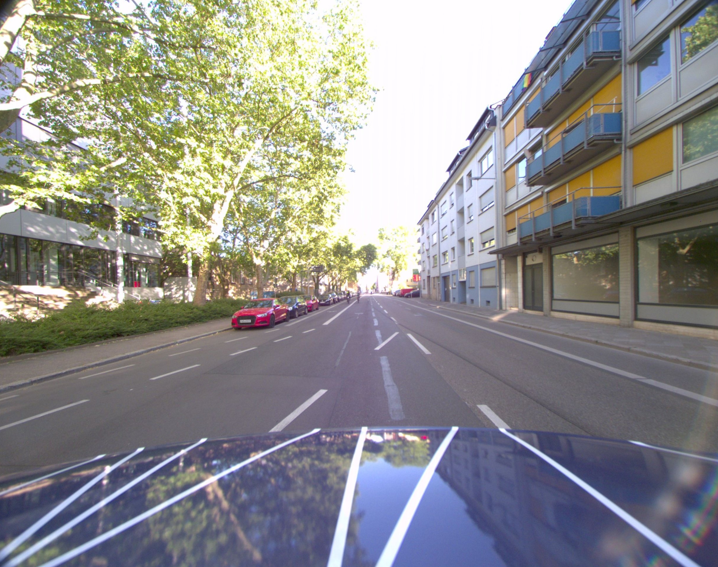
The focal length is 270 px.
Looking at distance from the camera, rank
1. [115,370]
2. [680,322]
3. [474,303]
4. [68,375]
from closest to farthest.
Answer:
[68,375] → [115,370] → [680,322] → [474,303]

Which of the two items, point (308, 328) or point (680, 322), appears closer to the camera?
point (680, 322)

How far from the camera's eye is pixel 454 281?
27718 millimetres

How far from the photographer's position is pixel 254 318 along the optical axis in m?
11.9

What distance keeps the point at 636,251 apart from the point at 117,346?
1749 centimetres

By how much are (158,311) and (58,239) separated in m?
13.9

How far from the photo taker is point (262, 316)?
12131 millimetres

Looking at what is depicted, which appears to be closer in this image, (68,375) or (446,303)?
(68,375)

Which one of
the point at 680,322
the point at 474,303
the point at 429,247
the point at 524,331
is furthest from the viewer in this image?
the point at 429,247

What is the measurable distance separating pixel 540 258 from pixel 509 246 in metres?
3.18

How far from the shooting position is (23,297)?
13.2 metres

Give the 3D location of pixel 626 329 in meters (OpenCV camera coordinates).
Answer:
(9.01, 1.56, 8.70)

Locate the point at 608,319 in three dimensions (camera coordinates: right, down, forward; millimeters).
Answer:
(9220, 1337, 9582)

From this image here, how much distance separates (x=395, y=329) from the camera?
1138 cm

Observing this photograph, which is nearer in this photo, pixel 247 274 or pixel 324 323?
pixel 324 323

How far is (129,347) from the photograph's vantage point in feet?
29.6

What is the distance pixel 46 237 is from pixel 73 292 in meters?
6.29

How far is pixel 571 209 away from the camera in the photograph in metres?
9.47

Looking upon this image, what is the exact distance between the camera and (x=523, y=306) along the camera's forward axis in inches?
581

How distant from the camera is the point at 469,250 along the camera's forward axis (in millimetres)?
22948

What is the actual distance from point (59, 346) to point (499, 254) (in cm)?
1957

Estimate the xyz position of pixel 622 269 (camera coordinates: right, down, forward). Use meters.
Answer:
(9.04, -0.45, 8.95)

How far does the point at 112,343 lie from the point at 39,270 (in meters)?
17.4
